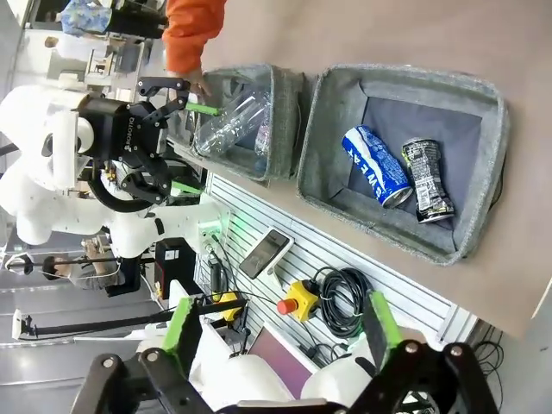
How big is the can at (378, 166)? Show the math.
True size ≈ 13.2 cm
Edge pixels: (353, 128), (401, 202)
Size in pixels = √((401 − 353)² + (202 − 128)²) = 88 px
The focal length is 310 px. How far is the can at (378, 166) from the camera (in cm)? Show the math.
Distance = focal length × true size / size in pixels = 310 × 13.2 / 88 = 46.5 cm
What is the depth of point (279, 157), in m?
0.566
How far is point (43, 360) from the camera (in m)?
2.292
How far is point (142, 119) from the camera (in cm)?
31.9
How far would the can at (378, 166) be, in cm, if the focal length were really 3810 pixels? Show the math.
Distance = focal length × true size / size in pixels = 3810 × 13.2 / 88 = 571.5 cm
